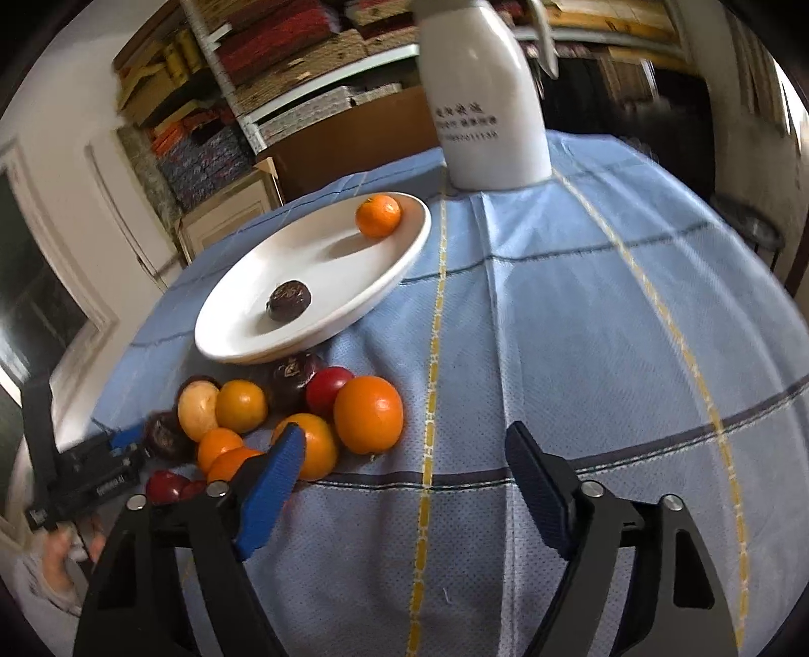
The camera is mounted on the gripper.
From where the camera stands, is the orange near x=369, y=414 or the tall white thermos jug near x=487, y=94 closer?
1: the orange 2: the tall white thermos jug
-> 1
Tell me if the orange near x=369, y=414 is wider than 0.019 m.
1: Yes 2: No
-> 1
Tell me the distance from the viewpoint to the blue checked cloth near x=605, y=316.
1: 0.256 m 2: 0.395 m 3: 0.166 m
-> 3
